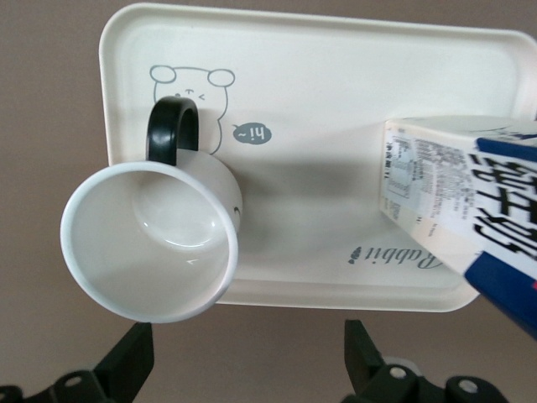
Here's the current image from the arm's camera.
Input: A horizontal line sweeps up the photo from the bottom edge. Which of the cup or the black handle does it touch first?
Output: the cup
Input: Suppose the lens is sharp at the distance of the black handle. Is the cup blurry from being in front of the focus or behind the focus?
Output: behind the focus
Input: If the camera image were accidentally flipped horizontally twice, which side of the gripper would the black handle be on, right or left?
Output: left
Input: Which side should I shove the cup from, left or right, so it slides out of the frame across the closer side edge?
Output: right
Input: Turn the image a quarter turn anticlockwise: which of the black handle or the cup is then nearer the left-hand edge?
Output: the black handle
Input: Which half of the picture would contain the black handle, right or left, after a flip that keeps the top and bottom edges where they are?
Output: right
